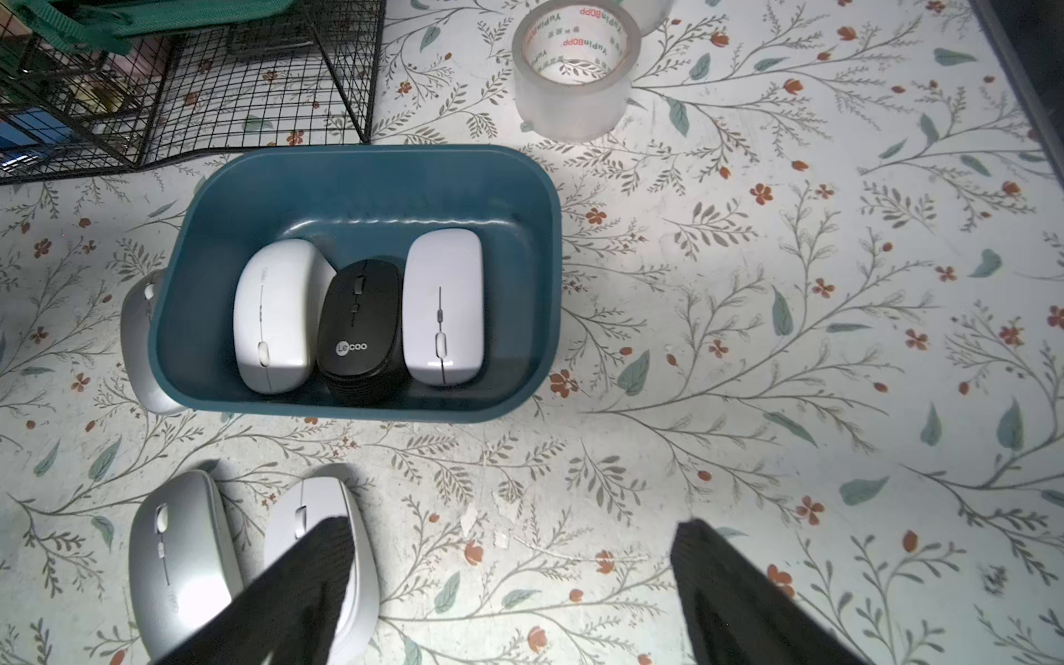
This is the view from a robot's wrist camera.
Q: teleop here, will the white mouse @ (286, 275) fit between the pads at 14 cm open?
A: Yes
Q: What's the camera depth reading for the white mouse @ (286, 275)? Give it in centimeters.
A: The white mouse @ (286, 275) sits 26.1 cm from the camera.
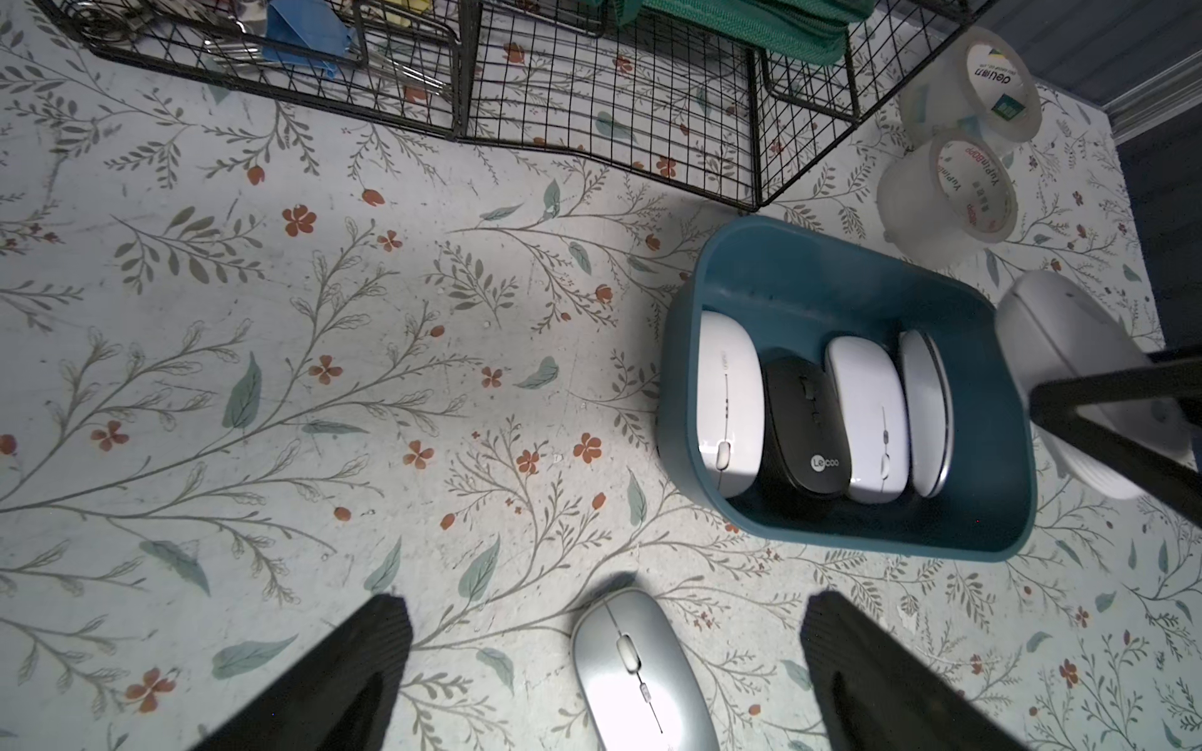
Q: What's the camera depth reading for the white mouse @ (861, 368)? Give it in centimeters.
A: The white mouse @ (861, 368) sits 29.3 cm from the camera.
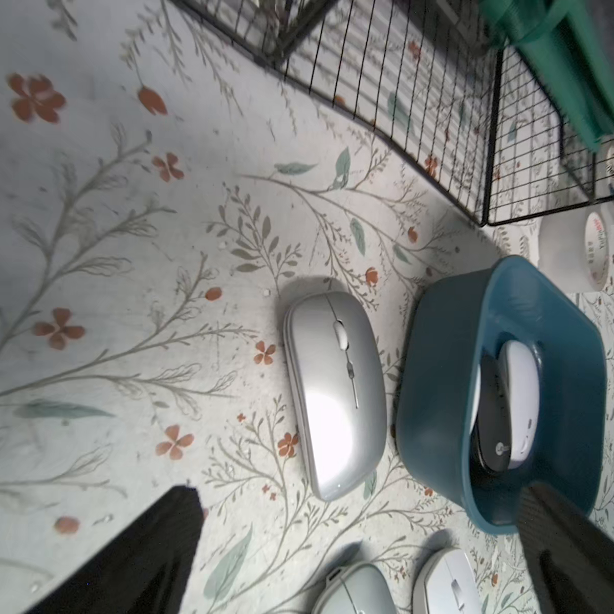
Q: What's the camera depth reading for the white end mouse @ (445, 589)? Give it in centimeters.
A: The white end mouse @ (445, 589) sits 24.3 cm from the camera.
